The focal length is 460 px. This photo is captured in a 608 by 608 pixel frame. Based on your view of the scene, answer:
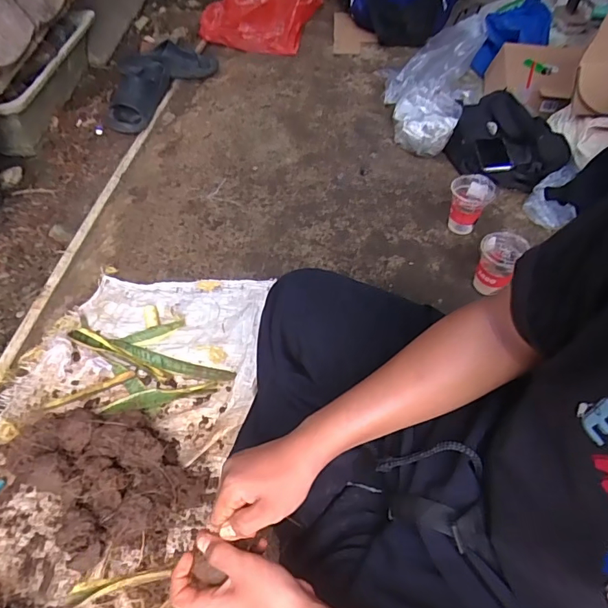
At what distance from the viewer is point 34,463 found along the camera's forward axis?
2.257 feet

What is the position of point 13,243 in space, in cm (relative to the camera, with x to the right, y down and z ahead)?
(-65.3, -13.7, 102.8)

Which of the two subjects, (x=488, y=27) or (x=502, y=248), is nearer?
(x=502, y=248)

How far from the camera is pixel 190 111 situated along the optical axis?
56.58 inches

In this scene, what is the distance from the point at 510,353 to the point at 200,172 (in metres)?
1.02

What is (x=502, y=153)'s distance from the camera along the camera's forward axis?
1320mm

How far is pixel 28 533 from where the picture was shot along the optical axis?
26.57 inches

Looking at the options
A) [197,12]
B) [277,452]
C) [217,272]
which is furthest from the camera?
[197,12]

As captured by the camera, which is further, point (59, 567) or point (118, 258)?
point (118, 258)

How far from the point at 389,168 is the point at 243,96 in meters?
0.58

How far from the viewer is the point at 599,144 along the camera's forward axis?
1.09 metres

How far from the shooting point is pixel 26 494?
0.70 meters

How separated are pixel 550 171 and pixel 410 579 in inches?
42.60

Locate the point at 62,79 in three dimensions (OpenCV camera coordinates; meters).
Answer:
(-0.677, -0.631, 1.281)

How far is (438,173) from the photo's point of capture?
1.28 metres

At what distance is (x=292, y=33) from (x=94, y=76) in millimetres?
948

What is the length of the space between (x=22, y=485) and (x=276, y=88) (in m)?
1.39

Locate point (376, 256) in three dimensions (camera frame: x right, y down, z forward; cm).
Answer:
(16.5, -10.9, 104.1)

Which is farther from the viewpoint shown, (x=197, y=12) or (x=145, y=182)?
(x=197, y=12)

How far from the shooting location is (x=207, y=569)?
438 millimetres

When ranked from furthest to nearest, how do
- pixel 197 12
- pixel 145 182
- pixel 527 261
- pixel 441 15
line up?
pixel 441 15, pixel 197 12, pixel 145 182, pixel 527 261

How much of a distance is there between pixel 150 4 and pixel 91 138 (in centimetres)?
83.3

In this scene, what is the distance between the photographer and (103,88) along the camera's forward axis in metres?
1.42
